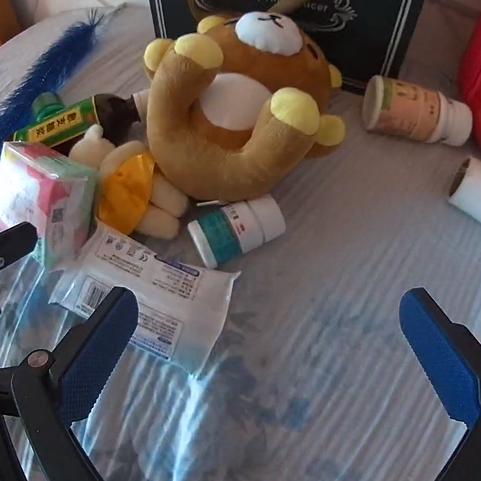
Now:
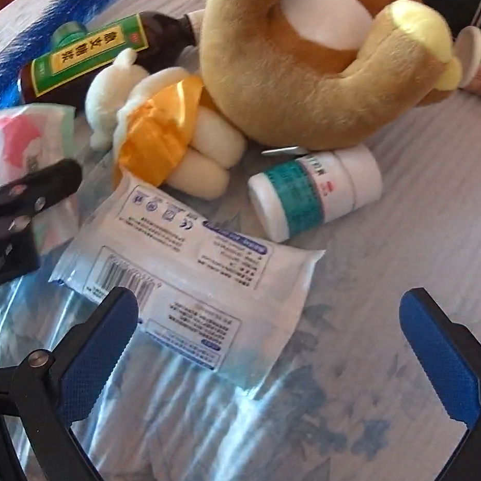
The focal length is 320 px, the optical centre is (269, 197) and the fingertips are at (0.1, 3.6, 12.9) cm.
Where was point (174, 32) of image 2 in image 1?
[122, 111]
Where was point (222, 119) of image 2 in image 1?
[169, 183]
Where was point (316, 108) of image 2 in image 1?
[225, 174]
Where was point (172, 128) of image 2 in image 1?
[136, 190]
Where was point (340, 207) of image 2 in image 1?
[252, 241]
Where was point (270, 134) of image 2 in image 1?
[198, 193]
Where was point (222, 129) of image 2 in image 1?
[170, 190]
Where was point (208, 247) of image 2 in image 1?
[158, 273]
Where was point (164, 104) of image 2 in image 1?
[129, 172]
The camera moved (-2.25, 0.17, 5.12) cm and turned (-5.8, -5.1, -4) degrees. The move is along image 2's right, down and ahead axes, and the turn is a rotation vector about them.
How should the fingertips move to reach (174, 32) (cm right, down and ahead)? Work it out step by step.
Match in image 1: (122, 111)
Lens distortion: too large to triangulate
Depth by eye ≈ 18.2 cm
Right of the camera ≈ -6.2 cm
Down from the camera ≈ -10.8 cm
From the fingertips = (right, down, depth) − fingertips = (-6.2, -10.8, 18.2) − (0.1, 3.6, 12.9) = (-6.3, -14.4, 5.3) cm
Between the fingers? no
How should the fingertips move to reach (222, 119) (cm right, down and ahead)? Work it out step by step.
Match in image 1: (169, 183)
Lens distortion: too large to triangulate
Depth by eye ≈ 13.8 cm
Right of the camera ≈ -2.1 cm
Down from the camera ≈ -3.5 cm
From the fingertips = (right, down, depth) − fingertips = (-2.1, -3.5, 13.8) − (0.1, 3.6, 12.9) = (-2.2, -7.1, 0.9) cm
Between the fingers? no
